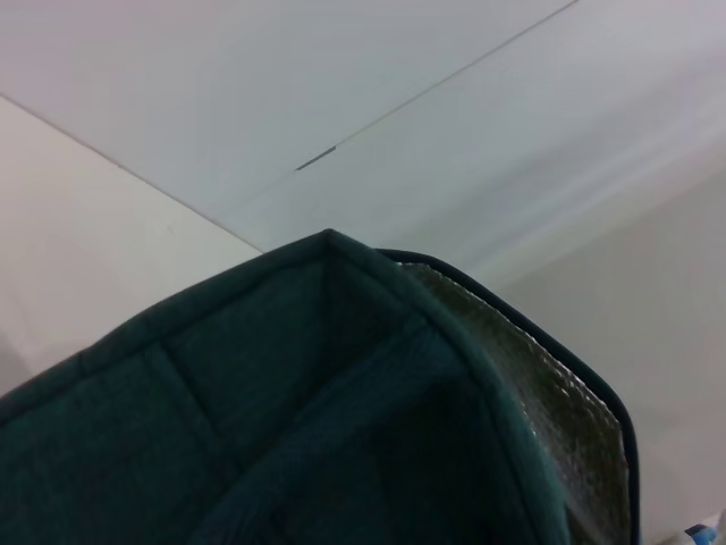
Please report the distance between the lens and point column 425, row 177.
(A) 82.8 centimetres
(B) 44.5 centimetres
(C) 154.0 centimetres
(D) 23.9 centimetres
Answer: (A) 82.8 centimetres
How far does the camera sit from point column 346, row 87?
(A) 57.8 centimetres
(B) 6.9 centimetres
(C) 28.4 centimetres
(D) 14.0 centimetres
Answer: (A) 57.8 centimetres
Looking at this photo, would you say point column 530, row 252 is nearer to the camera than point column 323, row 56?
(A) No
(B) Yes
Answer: (A) No
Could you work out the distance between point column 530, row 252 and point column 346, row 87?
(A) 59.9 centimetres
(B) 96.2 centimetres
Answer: (B) 96.2 centimetres
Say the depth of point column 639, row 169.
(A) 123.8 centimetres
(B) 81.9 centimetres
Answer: (A) 123.8 centimetres
